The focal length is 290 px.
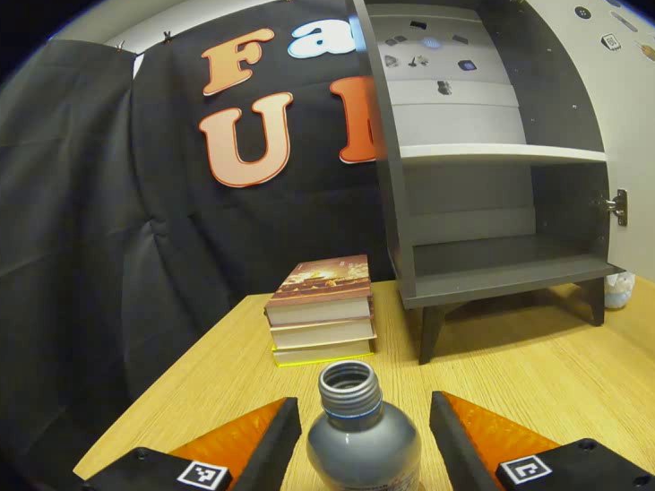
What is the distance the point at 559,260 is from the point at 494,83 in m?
0.53

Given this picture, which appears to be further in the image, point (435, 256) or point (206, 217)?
point (206, 217)

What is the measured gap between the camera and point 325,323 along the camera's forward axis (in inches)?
17.96

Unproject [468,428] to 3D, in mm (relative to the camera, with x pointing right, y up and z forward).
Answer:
(58, -86, 86)

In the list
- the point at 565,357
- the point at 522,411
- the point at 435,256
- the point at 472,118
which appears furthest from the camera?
the point at 472,118

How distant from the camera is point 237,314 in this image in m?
0.76

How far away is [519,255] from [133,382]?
1.14m

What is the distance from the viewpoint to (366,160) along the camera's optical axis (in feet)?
2.61

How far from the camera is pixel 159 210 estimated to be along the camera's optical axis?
900mm

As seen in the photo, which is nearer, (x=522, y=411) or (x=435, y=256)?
(x=522, y=411)

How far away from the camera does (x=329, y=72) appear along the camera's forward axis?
0.78 metres

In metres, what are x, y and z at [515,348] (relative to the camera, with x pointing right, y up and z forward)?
(0.307, -0.187, 0.365)

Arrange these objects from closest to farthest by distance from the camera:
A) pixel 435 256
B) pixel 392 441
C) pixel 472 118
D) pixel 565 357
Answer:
pixel 392 441, pixel 565 357, pixel 435 256, pixel 472 118

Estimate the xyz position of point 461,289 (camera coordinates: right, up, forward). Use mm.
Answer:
(179, -65, 348)

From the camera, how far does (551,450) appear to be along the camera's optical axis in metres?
0.05

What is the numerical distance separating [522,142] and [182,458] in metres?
0.82

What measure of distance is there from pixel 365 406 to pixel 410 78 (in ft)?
2.45

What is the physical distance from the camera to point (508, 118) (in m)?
0.54

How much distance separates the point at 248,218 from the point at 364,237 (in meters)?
0.38

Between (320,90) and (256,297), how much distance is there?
0.78 meters

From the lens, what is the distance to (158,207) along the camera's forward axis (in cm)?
89.7

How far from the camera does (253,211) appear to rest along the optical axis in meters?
0.89

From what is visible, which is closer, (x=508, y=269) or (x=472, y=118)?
(x=508, y=269)
